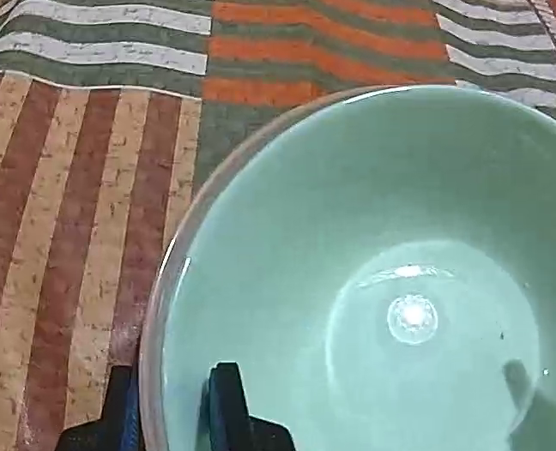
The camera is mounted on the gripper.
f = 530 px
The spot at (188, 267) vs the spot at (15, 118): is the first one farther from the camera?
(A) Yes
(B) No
B
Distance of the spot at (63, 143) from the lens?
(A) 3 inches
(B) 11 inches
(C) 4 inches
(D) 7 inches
D
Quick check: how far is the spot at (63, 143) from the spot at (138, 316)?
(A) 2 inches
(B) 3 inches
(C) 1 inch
B
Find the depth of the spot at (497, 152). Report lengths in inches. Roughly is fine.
6 inches
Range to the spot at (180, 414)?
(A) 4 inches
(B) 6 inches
A
